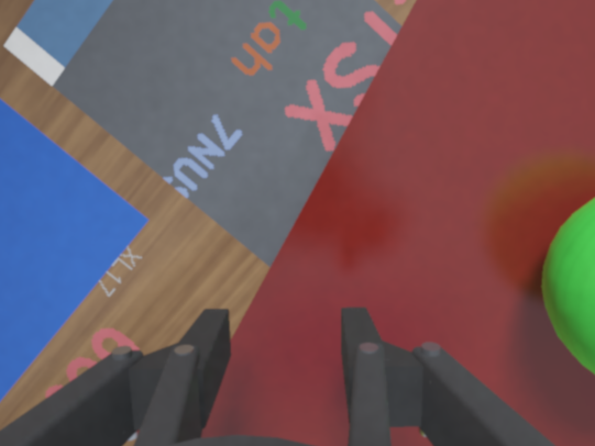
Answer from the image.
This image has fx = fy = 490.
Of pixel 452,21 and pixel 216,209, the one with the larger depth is pixel 216,209.
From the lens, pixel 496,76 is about 16.6 cm away.
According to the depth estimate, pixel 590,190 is 17.3 cm from the camera.
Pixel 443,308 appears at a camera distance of 18.9 cm.
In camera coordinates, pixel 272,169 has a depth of 18.2 cm.
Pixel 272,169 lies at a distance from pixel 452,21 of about 8.1 cm.
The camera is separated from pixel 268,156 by 18.0 cm.
